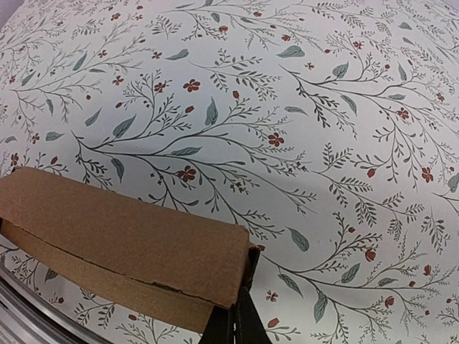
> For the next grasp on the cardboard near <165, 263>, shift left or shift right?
Left, no doubt.
